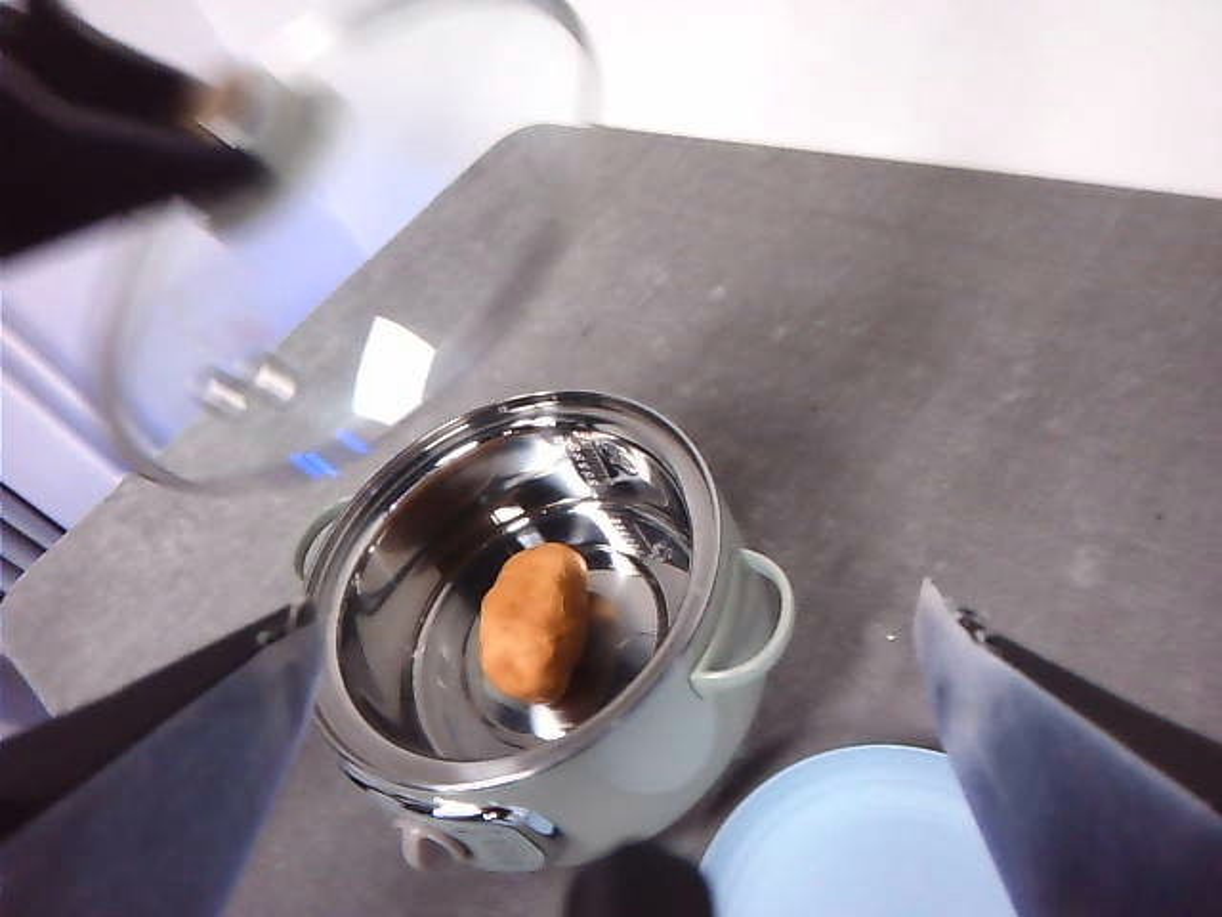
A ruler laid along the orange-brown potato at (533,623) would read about 0.089m.
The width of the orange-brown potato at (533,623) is 0.061m.
